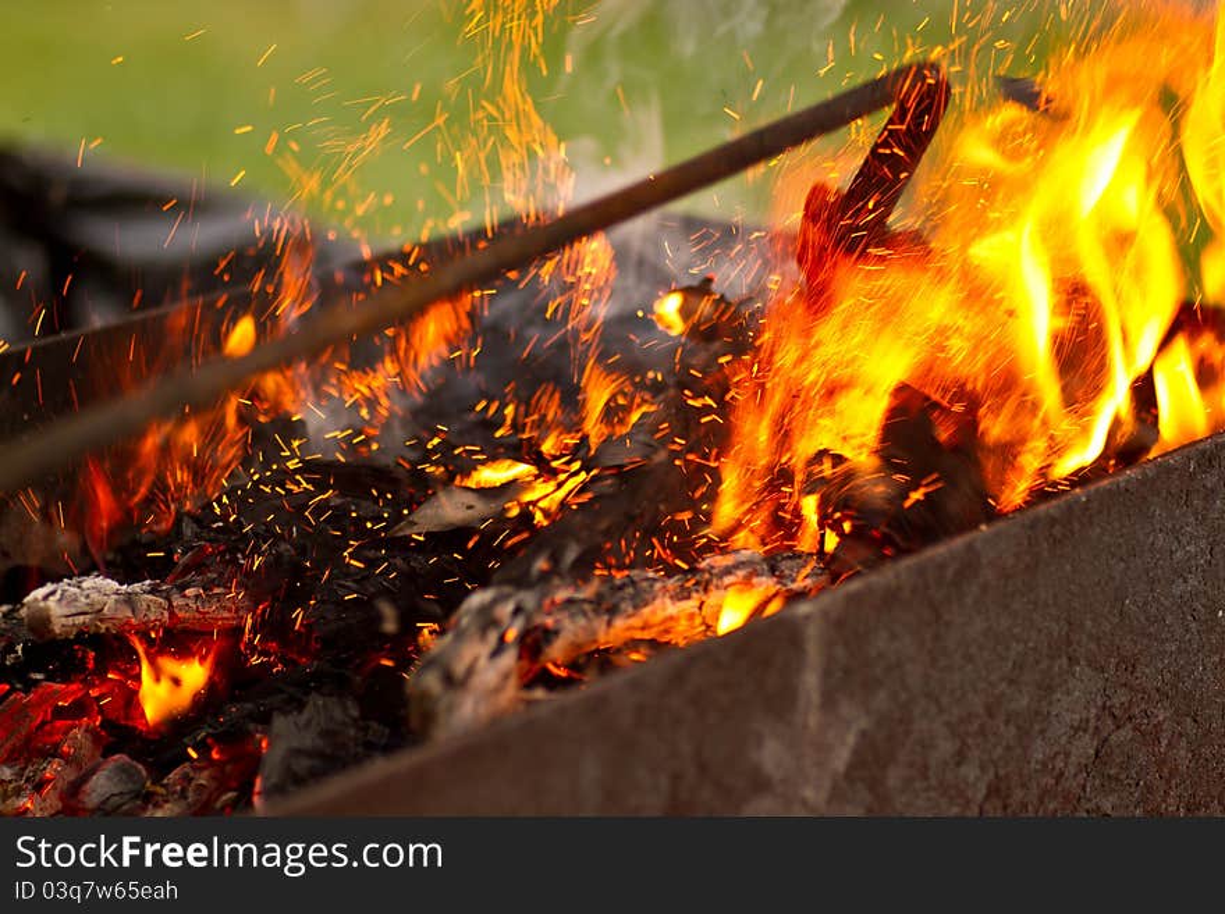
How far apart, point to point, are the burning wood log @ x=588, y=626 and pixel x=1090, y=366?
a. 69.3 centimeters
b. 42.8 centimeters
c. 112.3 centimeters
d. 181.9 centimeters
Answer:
b. 42.8 centimeters
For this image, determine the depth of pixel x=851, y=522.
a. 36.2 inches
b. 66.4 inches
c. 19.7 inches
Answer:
a. 36.2 inches
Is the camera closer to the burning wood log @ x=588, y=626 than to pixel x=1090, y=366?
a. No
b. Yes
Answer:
b. Yes
